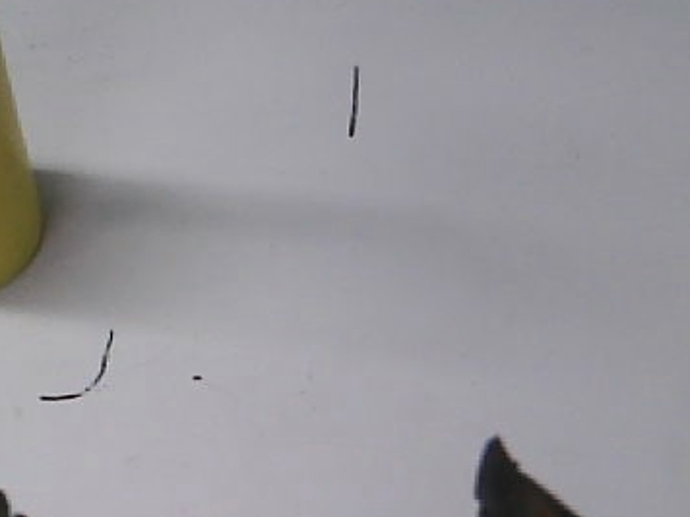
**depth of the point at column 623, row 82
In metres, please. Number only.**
0.451

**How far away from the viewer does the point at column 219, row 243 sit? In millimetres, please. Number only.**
378

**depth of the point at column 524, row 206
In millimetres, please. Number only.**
410

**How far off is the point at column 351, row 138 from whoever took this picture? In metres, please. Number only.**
0.414

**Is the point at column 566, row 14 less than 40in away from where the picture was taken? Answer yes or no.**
yes

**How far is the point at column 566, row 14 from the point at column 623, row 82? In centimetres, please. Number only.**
4.4

